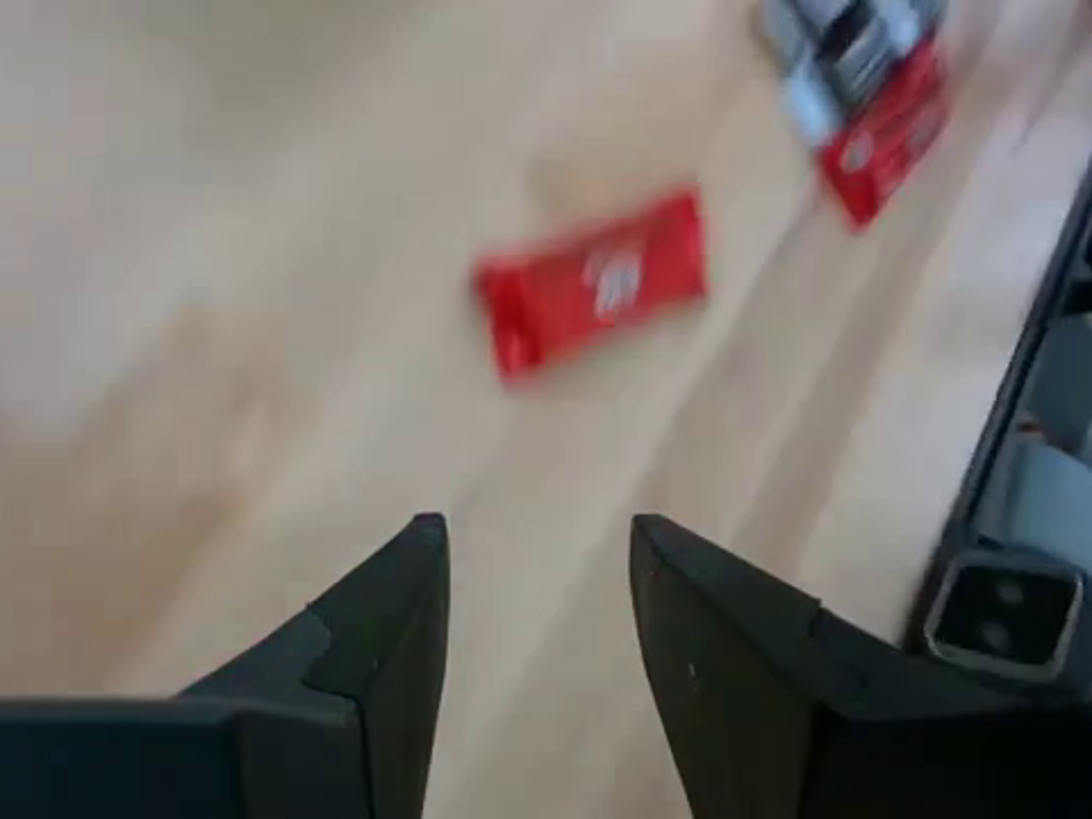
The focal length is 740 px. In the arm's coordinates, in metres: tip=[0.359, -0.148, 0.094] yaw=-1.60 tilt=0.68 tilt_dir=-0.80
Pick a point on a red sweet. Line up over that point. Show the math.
Red sweet: at (588, 285)
Going straight down, the gripper lands at: (338, 529)
Error right in the image ≈ 0.069 m
Error up in the image ≈ 0.070 m
Image right, in the arm's axes = (cos(yaw), sin(yaw)) = (cos(-1.60), sin(-1.60)) = (-0.029, -1.000)
Image up, in the arm's axes = (-sin(yaw), cos(yaw)) = (1.000, -0.029)
Move = error right * image right + error up * image up = 0.069 * (-0.029, -1.000) + 0.070 * (1.000, -0.029) = (0.068, -0.071) m
New position = tip + move = (0.359, -0.148) + (0.068, -0.071) = (0.427, -0.219) m
Distance to move = sqrt(0.068^2 + (-0.071)^2) = 0.098 m
Lined up to begin with (within 0.02 m)? 0.098 >= 0.02, so no
